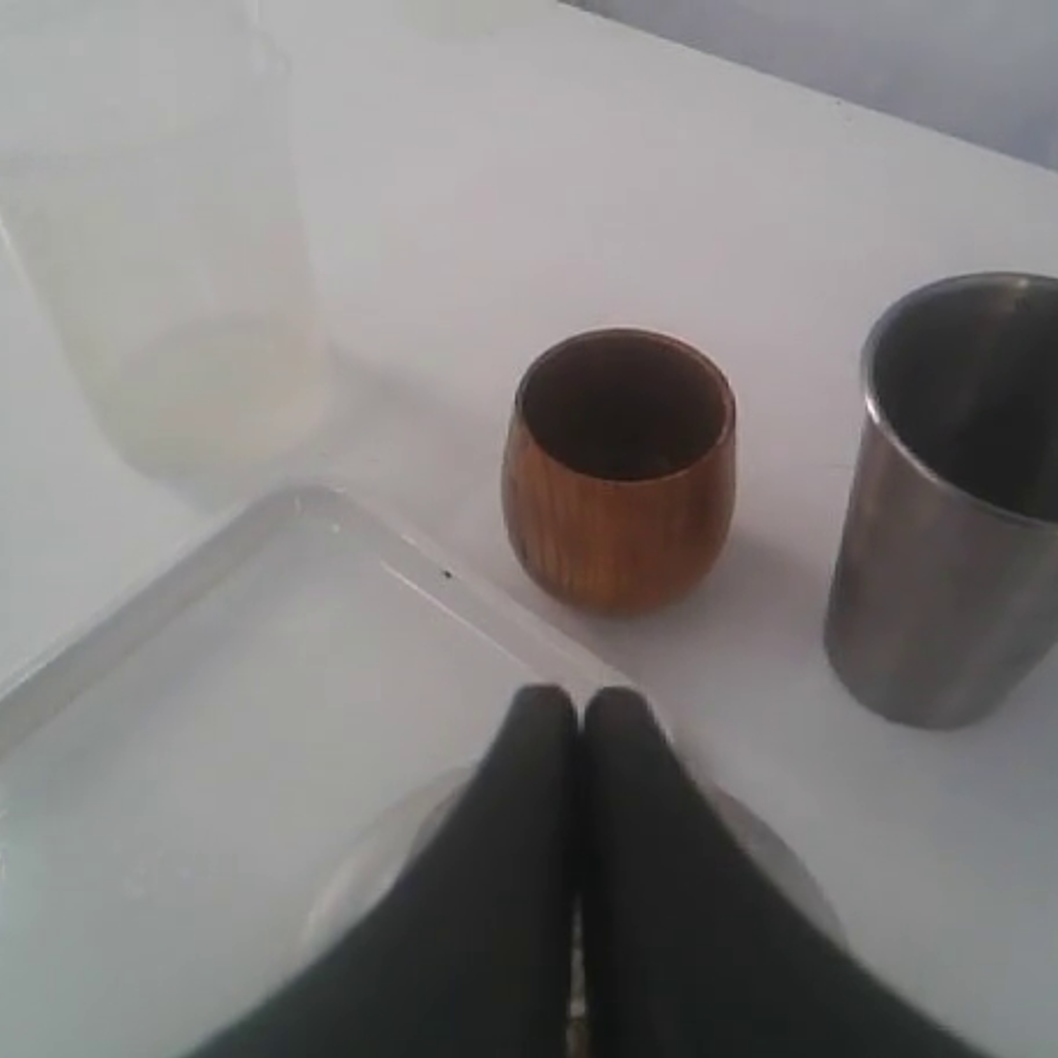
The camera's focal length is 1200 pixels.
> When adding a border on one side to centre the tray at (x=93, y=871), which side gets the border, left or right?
left
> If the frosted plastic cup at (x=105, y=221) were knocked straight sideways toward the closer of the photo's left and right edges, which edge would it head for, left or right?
left
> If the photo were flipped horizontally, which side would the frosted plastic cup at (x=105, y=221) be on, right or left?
right
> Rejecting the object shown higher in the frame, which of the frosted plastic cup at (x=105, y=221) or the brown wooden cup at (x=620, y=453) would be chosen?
the brown wooden cup
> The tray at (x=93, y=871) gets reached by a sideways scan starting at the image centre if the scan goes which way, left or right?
left
